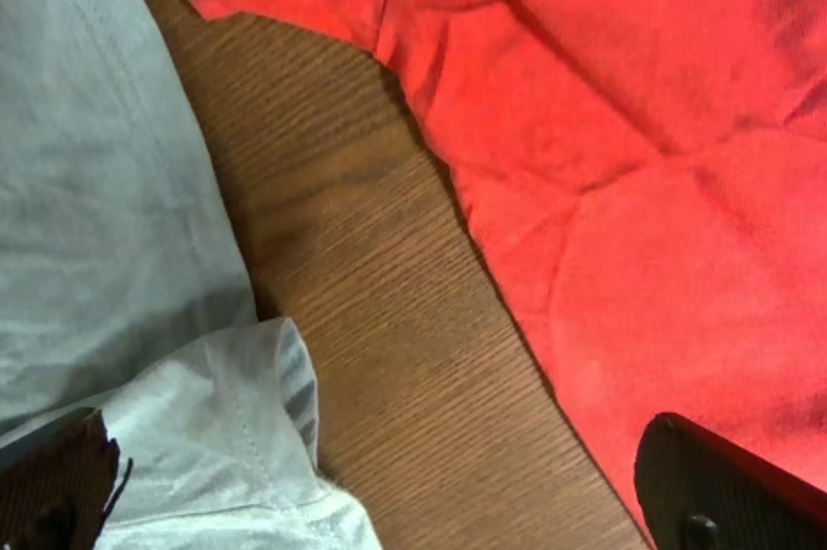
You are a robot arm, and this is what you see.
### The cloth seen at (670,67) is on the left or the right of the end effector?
right

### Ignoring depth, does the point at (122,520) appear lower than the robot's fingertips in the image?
yes

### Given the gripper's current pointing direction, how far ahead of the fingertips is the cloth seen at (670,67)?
4.2 inches

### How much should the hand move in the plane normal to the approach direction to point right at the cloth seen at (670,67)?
right 3.5 inches, up 1.8 inches

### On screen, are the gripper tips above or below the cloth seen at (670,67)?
below

